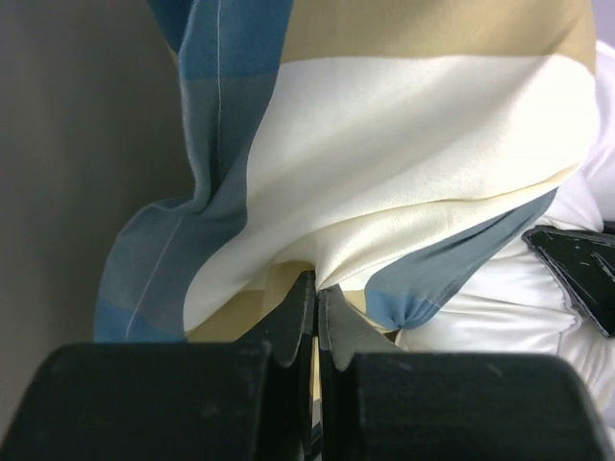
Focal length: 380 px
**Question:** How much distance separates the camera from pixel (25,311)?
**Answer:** Close to 9.8 in.

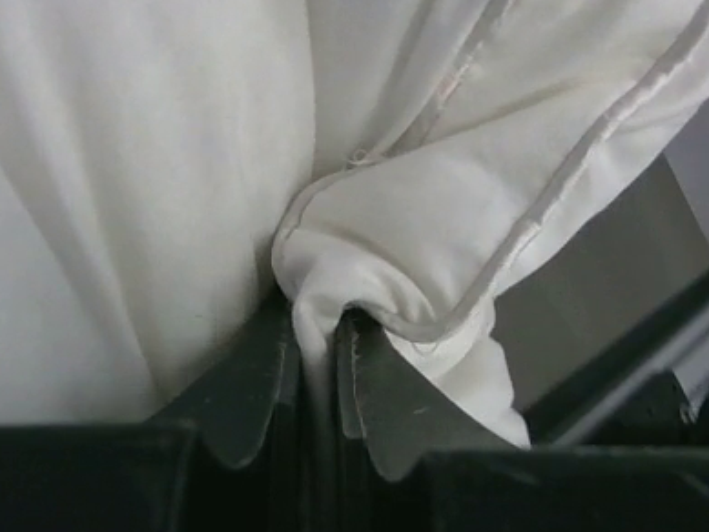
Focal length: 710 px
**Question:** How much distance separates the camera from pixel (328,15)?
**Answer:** Close to 5.3 in.

